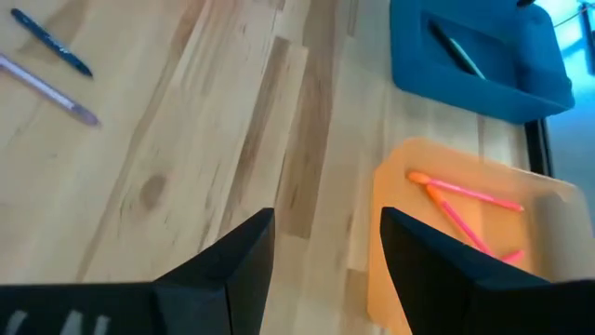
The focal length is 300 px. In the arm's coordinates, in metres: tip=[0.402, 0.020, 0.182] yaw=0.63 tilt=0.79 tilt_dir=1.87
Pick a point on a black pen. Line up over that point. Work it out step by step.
Black pen: pixel (21, 18)
Where the gripper would land: (250, 260)
Offset right in the picture ~ -0.226 m
Offset up in the picture ~ 0.204 m
Picture right, in the arm's axes = (cos(yaw), sin(yaw)) = (cos(0.63), sin(0.63)) = (0.808, 0.589)
Picture up, in the arm's axes = (-sin(yaw), cos(yaw)) = (-0.589, 0.808)
Move = offset right * picture right + offset up * picture up = -0.226 * (0.808, 0.589) + 0.204 * (-0.589, 0.808) = (-0.303, 0.032) m
Target = tip + move = (0.402, 0.020) + (-0.303, 0.032) = (0.099, 0.052) m
Length of the move = sqrt((-0.303)**2 + 0.032**2) = 0.305 m
Already lined up (within 0.02 m)? 0.305 >= 0.02, so no
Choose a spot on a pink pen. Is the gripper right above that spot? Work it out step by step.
Pink pen: pixel (420, 178)
Where the gripper would land: (250, 260)
Offset right in the picture ~ 0.195 m
Offset up in the picture ~ 0.099 m
Picture right, in the arm's axes = (cos(yaw), sin(yaw)) = (cos(0.63), sin(0.63)) = (0.808, 0.589)
Picture up, in the arm's axes = (-sin(yaw), cos(yaw)) = (-0.589, 0.808)
Move = offset right * picture right + offset up * picture up = 0.195 * (0.808, 0.589) + 0.099 * (-0.589, 0.808) = (0.099, 0.195) m
Target = tip + move = (0.402, 0.020) + (0.099, 0.195) = (0.501, 0.215) m
Length of the move = sqrt(0.099**2 + 0.195**2) = 0.219 m
Lined up (within 0.02 m)? 0.219 >= 0.02, so no
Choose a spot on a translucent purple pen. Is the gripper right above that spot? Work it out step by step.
Translucent purple pen: pixel (13, 68)
Where the gripper would land: (250, 260)
Offset right in the picture ~ -0.218 m
Offset up in the picture ~ 0.151 m
Picture right, in the arm's axes = (cos(yaw), sin(yaw)) = (cos(0.63), sin(0.63)) = (0.808, 0.589)
Picture up, in the arm's axes = (-sin(yaw), cos(yaw)) = (-0.589, 0.808)
Move = offset right * picture right + offset up * picture up = -0.218 * (0.808, 0.589) + 0.151 * (-0.589, 0.808) = (-0.265, -0.006) m
Target = tip + move = (0.402, 0.020) + (-0.265, -0.006) = (0.137, 0.014) m
Length of the move = sqrt((-0.265)**2 + (-0.006)**2) = 0.265 m
Lined up (within 0.02 m)? 0.265 >= 0.02, so no
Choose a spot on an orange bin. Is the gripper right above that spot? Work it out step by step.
Orange bin: pixel (546, 231)
Where the gripper would land: (250, 260)
Offset right in the picture ~ 0.378 m
Offset up in the picture ~ 0.045 m
Picture right, in the arm's axes = (cos(yaw), sin(yaw)) = (cos(0.63), sin(0.63)) = (0.808, 0.589)
Picture up, in the arm's axes = (-sin(yaw), cos(yaw)) = (-0.589, 0.808)
Move = offset right * picture right + offset up * picture up = 0.378 * (0.808, 0.589) + 0.045 * (-0.589, 0.808) = (0.279, 0.259) m
Target = tip + move = (0.402, 0.020) + (0.279, 0.259) = (0.681, 0.279) m
Length of the move = sqrt(0.279**2 + 0.259**2) = 0.381 m
Lined up (within 0.02 m)? 0.381 >= 0.02, so no
